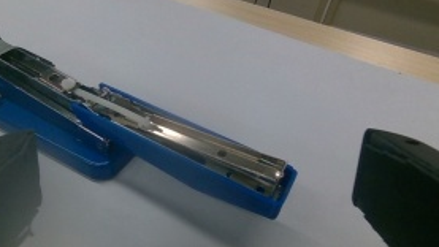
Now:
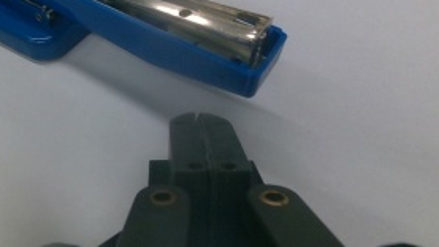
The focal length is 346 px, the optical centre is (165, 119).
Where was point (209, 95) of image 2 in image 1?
[235, 211]
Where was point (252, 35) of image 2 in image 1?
[275, 175]
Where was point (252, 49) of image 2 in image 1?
[276, 186]
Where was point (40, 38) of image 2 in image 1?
[100, 163]
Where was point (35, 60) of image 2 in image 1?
[93, 179]
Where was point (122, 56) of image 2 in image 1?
[162, 175]
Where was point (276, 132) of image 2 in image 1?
[291, 243]
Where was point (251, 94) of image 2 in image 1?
[274, 217]
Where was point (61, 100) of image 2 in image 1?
[116, 214]
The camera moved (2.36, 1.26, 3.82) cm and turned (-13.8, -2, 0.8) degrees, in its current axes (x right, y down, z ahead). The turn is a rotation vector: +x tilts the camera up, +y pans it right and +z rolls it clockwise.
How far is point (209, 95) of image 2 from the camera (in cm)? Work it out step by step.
In image 1: (235, 211)
Lens distortion: small
Without the rotation = (235, 211) rotated by (13.8, 2, -0.8) degrees = (246, 125)
Parallax in x = 246 − 209 = 37 px
Pixels from centre = 246 − 165 = 81 px
Depth = (focal length × move right − pixels from centre × move ahead) ÷ parallax = (346 × 2.36 − 81 × 3.82) ÷ 37 = (816.56 − 309.42) ÷ 37 = 507.14 ÷ 37 = 13.7 cm
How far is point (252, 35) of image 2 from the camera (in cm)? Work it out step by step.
In image 1: (275, 175)
Lens distortion: small
Without the rotation = (275, 175) rotated by (13.8, 2, -0.8) degrees = (288, 90)
Parallax in y = 90 − 35 = 55 px
Pixels from centre = 90 − 119 = -29 px
Depth = (focal length × move down − pixels from centre × move ahead) ÷ parallax = (346 × 1.26 − (-29) × 3.82) ÷ 55 = (435.96 − (-110.78)) ÷ 55 = 546.74 ÷ 55 = 9.9 cm
